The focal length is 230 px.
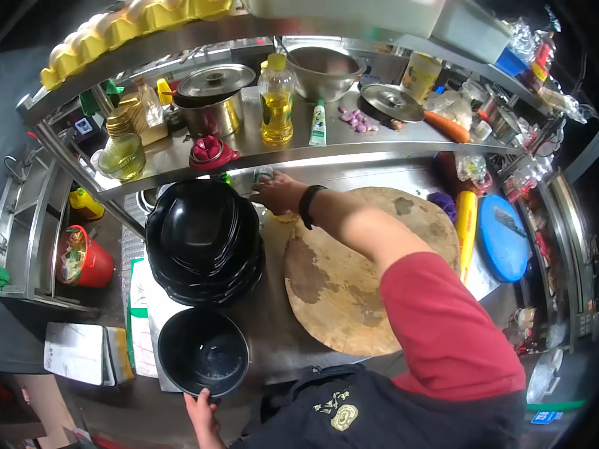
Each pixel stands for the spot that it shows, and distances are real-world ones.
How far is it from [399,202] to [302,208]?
332 millimetres

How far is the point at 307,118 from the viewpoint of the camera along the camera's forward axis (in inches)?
21.01

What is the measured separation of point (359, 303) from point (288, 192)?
283 millimetres

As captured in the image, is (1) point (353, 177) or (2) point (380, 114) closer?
(2) point (380, 114)

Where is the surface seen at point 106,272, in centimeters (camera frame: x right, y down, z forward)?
(-137.6, 35.0, 119.8)

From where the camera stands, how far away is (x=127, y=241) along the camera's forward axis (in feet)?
4.774

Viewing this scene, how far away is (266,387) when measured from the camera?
519 millimetres

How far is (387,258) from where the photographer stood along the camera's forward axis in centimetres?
26.5

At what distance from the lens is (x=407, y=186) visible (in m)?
0.847

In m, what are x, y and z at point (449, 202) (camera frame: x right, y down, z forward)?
(0.606, -0.089, 0.777)

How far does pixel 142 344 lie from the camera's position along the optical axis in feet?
3.010

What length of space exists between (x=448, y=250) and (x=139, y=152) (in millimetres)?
811

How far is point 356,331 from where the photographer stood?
444 mm

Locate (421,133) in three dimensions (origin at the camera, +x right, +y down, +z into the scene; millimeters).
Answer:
(348, -253, 546)

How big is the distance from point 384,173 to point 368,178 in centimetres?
9.5

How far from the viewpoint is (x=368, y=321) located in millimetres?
455

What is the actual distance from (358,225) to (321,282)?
0.727 ft

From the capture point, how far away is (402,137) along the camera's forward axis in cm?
54.2

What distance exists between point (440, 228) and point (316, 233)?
371 millimetres
